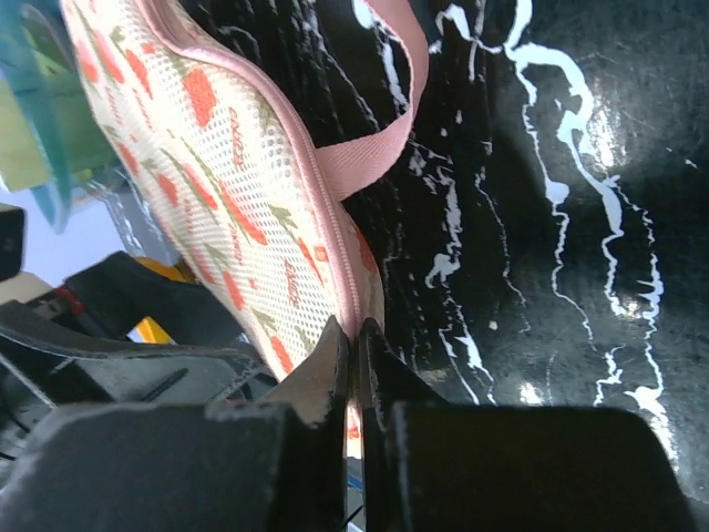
please estimate depth for pixel (x=511, y=309)
Answer:
157 millimeters
Find the distance between pixel (x=465, y=337) and the camera.
Answer:
181 millimeters
I need to know: is pixel (x=119, y=370) over 100 millimeters from the camera? Answer yes or no.
Answer:
yes
In three-dimensional space, how far apart are pixel (x=578, y=34) and pixel (x=606, y=212)?
Answer:
46 millimeters
